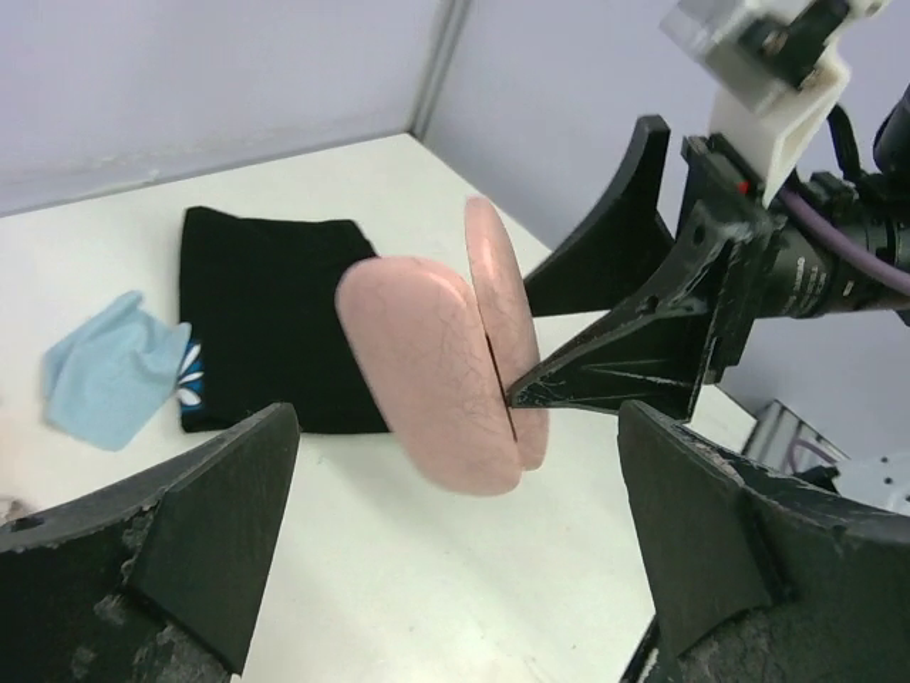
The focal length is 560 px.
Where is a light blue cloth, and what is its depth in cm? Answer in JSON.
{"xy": [108, 376], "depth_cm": 46.4}
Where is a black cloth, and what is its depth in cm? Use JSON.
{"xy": [260, 278], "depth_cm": 57.2}
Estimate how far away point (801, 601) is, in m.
0.068
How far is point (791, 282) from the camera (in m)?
0.226
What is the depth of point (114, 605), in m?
0.069
